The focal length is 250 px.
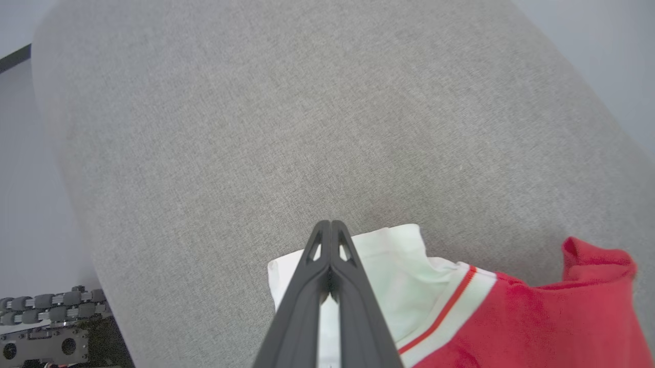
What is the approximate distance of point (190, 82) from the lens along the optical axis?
0.733 ft

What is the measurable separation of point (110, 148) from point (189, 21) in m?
0.14

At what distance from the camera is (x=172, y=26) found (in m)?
0.24

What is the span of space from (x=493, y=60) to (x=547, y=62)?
0.196 feet

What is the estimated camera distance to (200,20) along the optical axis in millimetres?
239

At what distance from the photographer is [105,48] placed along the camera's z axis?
24.3 cm

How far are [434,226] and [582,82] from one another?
22.2 centimetres

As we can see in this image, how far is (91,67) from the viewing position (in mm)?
241

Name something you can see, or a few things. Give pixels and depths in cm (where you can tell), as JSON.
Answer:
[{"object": "bright red jersey T-shirt", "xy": [537, 317]}, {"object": "grey fabric cushion", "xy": [307, 127], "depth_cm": 20.5}]

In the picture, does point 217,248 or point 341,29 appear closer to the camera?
point 217,248

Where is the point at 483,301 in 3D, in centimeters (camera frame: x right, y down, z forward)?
(9.6, 7.2, 15.1)

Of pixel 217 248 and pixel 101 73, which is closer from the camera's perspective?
pixel 217 248

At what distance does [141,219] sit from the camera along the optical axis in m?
0.21

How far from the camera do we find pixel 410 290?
15.7 centimetres

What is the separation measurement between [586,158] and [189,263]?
34.0 centimetres

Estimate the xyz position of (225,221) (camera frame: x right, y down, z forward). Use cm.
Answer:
(-7.8, 2.8, 19.4)

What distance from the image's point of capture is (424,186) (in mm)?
193
